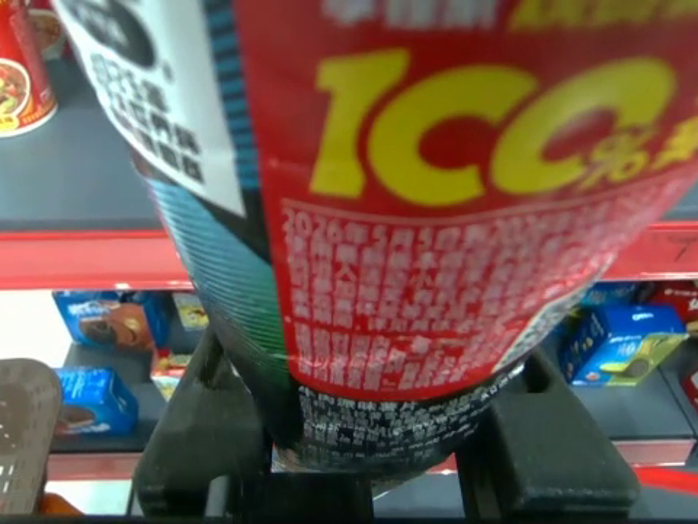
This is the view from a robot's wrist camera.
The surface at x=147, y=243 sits 0.273 meters from the camera.
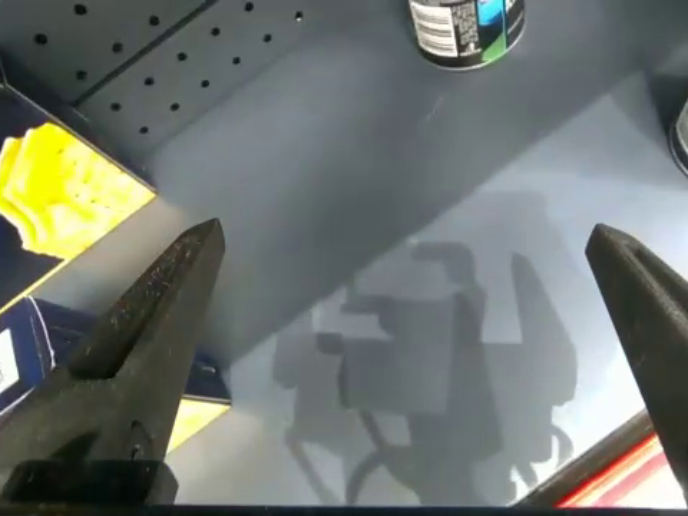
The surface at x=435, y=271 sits 0.211 meters from the camera.
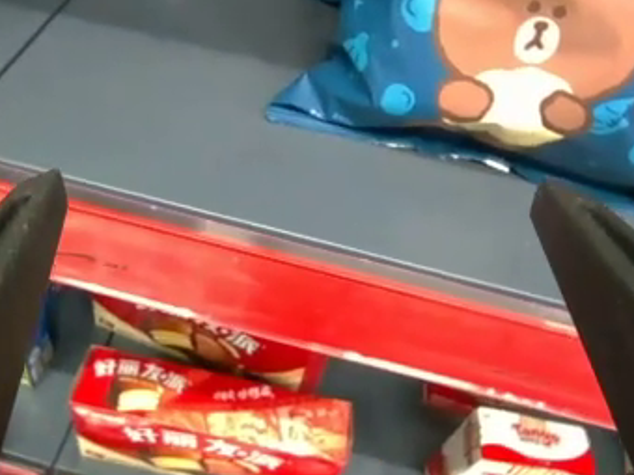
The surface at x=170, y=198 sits 0.256 meters from the camera.
